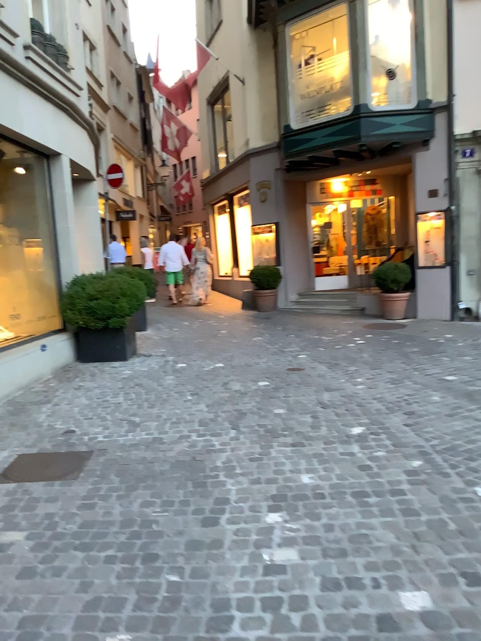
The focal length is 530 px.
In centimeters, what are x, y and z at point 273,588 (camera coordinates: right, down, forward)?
(13, 107, 207)

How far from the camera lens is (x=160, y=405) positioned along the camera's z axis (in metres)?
4.69

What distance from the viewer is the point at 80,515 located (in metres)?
2.73

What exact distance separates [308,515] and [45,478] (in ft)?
5.32

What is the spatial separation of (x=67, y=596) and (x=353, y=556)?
117 cm

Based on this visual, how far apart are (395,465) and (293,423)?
106 centimetres

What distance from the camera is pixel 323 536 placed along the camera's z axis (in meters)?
2.45

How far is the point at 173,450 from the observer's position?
360 centimetres

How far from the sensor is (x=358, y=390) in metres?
4.99

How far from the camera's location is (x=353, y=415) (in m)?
4.24

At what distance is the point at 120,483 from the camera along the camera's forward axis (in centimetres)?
312

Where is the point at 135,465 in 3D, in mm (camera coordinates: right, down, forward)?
(-660, 966, 3373)

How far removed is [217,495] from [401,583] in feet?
3.74

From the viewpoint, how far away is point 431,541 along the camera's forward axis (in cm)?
237

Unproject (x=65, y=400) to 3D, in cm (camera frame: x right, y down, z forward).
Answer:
(-160, 80, 488)

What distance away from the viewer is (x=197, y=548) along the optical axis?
2396 millimetres
